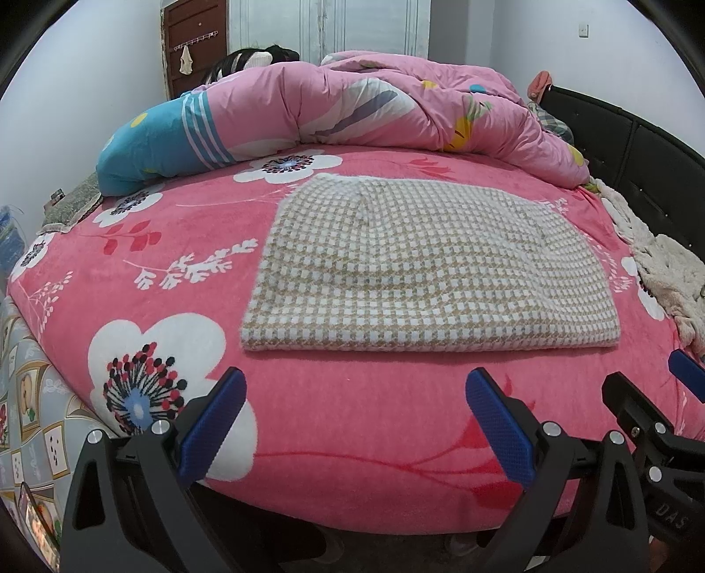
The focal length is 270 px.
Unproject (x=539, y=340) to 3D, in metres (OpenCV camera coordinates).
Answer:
(0.189, 0.043, 0.227)

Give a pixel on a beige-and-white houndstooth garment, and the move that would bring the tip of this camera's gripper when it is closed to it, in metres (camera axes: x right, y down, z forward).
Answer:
[422, 269], offset (0.072, -0.064, 0.140)

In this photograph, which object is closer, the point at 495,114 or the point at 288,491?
the point at 288,491

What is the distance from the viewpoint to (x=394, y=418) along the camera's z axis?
0.630ft

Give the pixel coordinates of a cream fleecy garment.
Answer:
(661,269)

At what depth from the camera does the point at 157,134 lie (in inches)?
17.27

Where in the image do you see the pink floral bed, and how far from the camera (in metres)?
(352, 423), 0.189 metres

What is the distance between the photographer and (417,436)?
18.2 cm

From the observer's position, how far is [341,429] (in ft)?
0.609

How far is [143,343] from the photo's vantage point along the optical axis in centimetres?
21.6

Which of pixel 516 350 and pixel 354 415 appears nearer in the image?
pixel 354 415

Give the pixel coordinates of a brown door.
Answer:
(193, 39)

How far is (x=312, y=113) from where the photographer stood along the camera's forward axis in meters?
0.552

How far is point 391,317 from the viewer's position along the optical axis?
0.777ft

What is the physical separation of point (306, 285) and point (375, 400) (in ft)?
0.413

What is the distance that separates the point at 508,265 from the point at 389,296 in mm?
146

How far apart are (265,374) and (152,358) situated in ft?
0.394

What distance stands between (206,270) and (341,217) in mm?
177

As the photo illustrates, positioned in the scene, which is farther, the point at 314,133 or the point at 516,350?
the point at 314,133

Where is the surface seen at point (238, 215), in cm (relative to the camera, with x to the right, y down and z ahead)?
(-17.6, -12.7, 38.0)

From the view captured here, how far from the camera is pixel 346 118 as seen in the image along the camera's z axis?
0.581 meters
